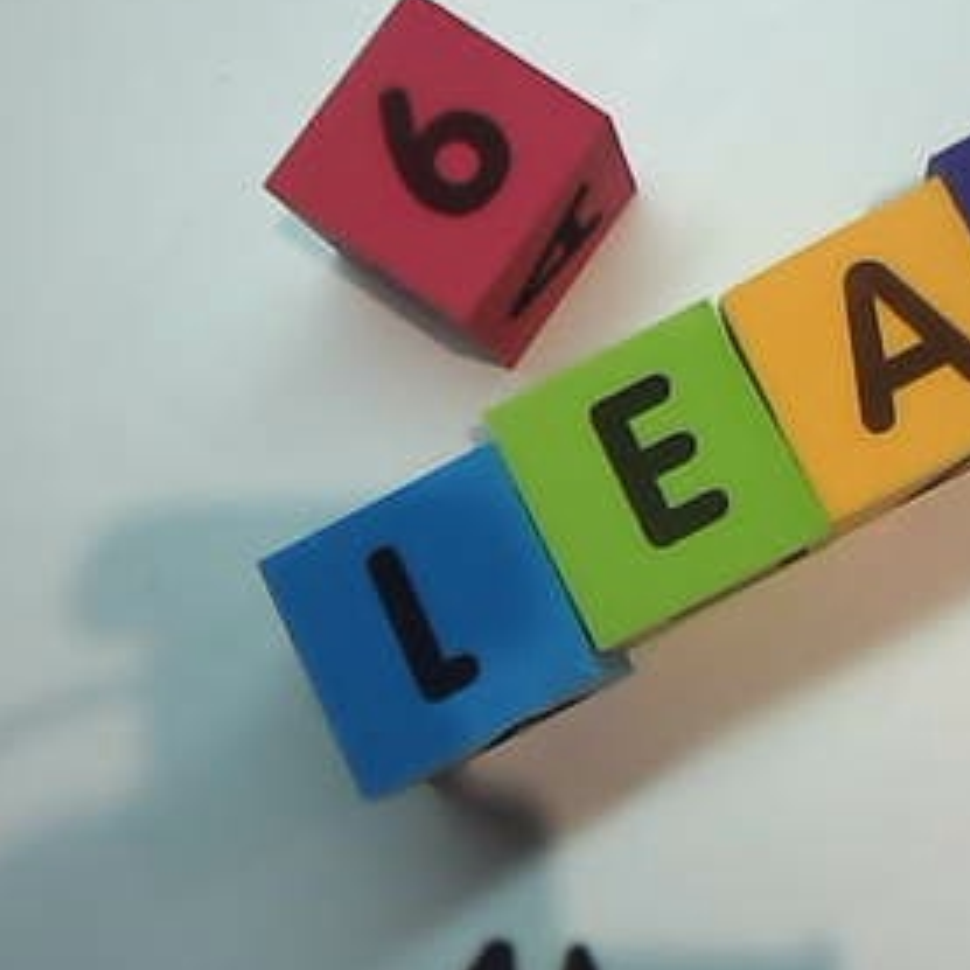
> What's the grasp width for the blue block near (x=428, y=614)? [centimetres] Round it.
5 centimetres wide.
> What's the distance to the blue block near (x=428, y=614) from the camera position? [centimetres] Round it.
The blue block near (x=428, y=614) sits about 30 centimetres away.
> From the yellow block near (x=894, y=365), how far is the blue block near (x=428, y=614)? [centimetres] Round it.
I get 10 centimetres.
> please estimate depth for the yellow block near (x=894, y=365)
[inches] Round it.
About 12 inches.
